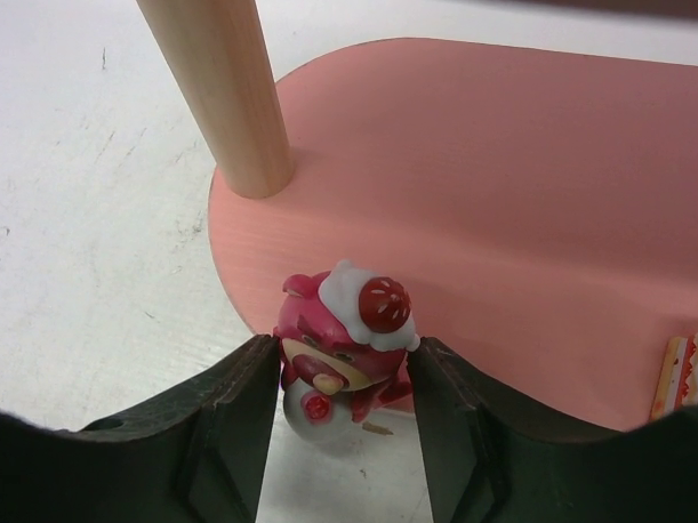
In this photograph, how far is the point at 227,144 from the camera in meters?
0.160

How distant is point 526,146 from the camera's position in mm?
194

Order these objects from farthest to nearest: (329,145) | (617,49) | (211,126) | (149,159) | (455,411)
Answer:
(617,49)
(149,159)
(329,145)
(211,126)
(455,411)

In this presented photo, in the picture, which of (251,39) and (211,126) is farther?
(211,126)

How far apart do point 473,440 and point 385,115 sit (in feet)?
0.524

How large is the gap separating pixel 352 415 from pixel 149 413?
0.068 metres

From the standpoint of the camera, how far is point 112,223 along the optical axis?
0.218 m

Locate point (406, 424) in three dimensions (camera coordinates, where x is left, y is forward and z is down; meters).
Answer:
(-0.023, 0.179, 0.065)

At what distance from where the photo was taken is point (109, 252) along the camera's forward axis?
8.35 inches

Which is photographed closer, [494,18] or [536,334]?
[536,334]

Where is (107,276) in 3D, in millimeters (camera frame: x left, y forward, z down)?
(112, 207, 7)

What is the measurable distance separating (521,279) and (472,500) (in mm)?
111

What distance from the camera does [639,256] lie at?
174mm

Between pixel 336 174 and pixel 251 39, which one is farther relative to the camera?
pixel 336 174

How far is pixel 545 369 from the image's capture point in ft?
0.521

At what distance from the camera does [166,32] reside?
11.6 cm

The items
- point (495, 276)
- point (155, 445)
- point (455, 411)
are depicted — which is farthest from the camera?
point (495, 276)

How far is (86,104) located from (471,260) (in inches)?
8.86

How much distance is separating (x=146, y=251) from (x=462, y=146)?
0.500 feet

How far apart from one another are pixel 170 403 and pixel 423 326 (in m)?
0.104

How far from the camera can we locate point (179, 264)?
0.209m

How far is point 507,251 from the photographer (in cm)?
17.6

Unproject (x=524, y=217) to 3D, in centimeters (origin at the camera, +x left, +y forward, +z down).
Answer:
(-7.1, 18.1, -1.8)
